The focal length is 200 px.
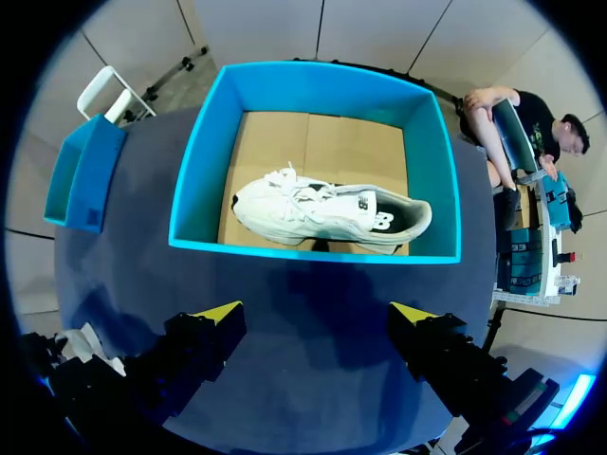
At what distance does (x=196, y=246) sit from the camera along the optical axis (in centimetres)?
19.3

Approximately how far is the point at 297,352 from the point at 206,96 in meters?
1.816

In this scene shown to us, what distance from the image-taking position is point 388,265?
0.350 metres

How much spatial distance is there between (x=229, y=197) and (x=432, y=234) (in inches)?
13.95

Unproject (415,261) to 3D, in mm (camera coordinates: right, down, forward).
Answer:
(116, 32, 211)

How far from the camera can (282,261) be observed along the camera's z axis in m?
0.336

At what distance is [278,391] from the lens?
307mm

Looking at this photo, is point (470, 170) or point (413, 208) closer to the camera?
point (413, 208)

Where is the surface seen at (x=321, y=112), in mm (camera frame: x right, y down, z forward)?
(12, -250, 360)

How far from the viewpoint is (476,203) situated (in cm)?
38.8

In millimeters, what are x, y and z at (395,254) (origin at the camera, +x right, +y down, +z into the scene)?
(148, 40, 354)

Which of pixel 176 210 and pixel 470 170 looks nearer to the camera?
pixel 176 210

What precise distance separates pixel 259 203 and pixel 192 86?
6.209 ft

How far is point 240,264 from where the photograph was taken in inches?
12.97

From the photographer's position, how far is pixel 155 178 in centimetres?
33.0

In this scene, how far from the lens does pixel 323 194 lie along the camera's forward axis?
0.252 meters

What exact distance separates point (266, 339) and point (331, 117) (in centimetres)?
45.7

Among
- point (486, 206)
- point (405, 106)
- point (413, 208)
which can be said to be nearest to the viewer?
point (413, 208)

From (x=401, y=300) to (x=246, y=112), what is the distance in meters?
0.500

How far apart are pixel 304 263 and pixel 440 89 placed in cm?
216.3

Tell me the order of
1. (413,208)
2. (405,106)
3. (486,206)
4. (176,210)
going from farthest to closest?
1. (486,206)
2. (405,106)
3. (413,208)
4. (176,210)

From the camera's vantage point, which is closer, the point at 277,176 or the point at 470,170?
the point at 277,176

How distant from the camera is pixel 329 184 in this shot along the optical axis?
25.9 centimetres
